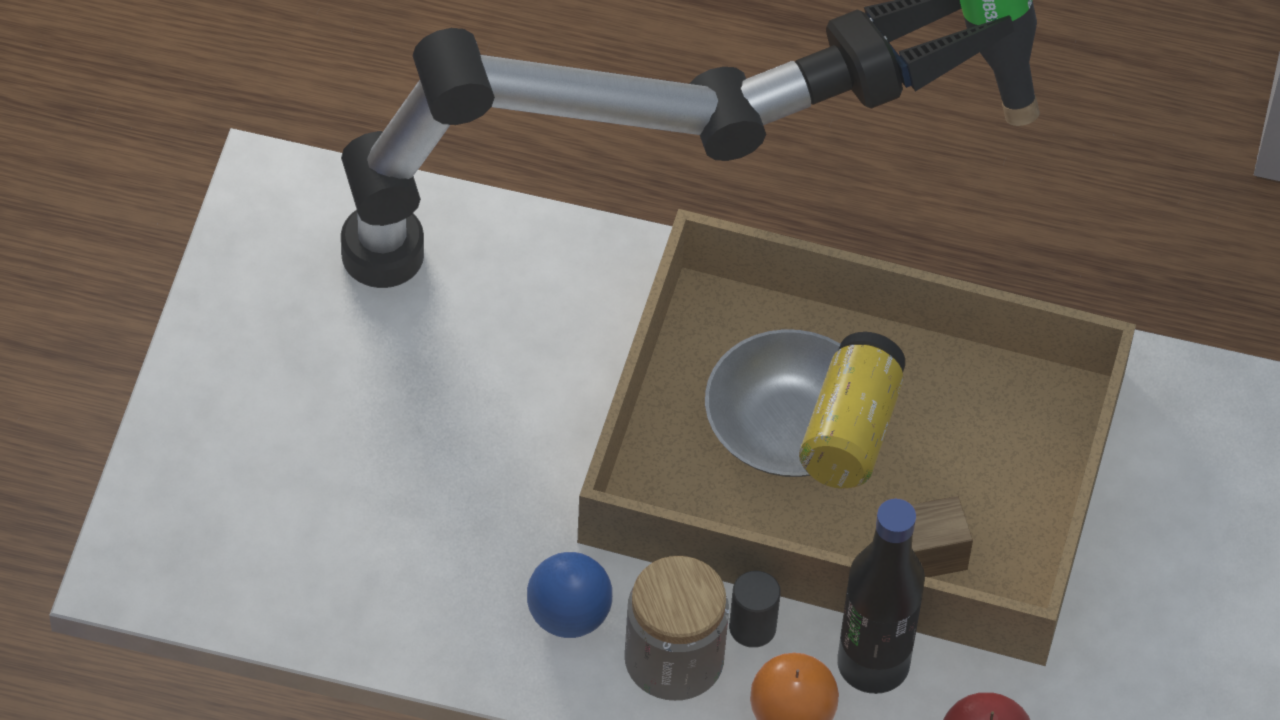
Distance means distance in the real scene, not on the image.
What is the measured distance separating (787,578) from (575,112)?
1.392 feet

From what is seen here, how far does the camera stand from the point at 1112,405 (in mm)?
3701

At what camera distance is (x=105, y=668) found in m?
4.56

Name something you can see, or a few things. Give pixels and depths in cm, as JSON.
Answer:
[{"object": "cylinder", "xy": [754, 609], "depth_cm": 359.9}, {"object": "bowl", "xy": [768, 397], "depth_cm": 377.5}]

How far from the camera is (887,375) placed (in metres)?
3.68

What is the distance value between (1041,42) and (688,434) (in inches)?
55.71

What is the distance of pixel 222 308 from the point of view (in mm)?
3815

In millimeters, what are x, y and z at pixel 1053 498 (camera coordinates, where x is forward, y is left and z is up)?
(3734, -347, -116)

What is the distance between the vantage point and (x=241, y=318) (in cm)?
381.0

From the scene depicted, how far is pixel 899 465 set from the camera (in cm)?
374.7

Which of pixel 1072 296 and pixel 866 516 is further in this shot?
pixel 1072 296

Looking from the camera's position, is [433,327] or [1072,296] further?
[1072,296]

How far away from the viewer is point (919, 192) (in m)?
4.92

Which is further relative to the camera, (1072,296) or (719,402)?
(1072,296)

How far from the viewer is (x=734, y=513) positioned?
371.5 cm

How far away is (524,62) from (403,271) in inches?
9.55

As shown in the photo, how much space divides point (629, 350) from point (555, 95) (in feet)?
0.73

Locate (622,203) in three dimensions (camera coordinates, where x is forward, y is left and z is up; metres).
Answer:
(4.901, 0.019, 0.172)
